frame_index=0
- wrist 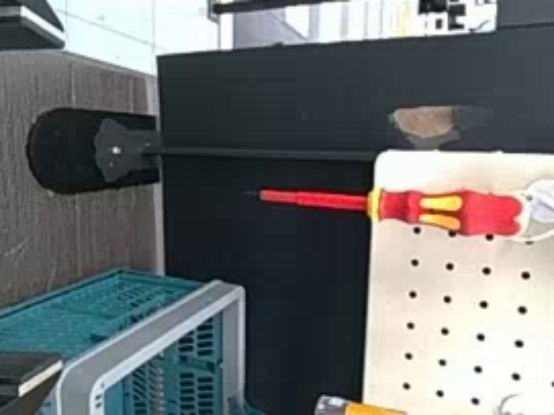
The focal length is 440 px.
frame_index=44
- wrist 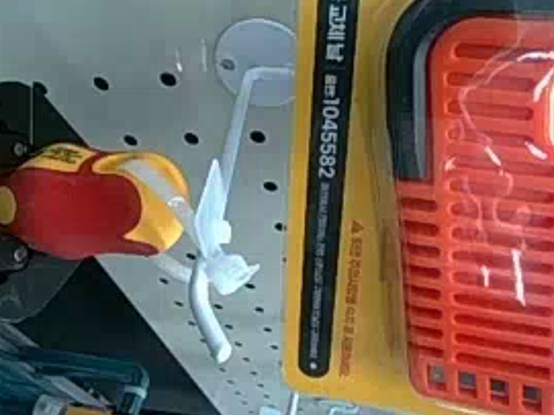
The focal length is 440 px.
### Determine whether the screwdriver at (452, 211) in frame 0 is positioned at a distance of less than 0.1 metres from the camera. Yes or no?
no

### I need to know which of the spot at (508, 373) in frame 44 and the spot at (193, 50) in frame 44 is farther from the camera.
spot at (193, 50) in frame 44

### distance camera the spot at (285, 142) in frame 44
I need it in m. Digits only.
0.182

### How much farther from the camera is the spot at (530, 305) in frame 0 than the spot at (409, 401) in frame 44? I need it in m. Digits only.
0.254

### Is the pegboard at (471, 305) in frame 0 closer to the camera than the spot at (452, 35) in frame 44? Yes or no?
no

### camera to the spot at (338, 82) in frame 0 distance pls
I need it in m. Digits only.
0.447

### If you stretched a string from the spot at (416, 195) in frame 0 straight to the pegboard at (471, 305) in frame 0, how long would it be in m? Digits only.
0.142

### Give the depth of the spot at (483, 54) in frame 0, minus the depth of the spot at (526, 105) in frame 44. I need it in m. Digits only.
0.318

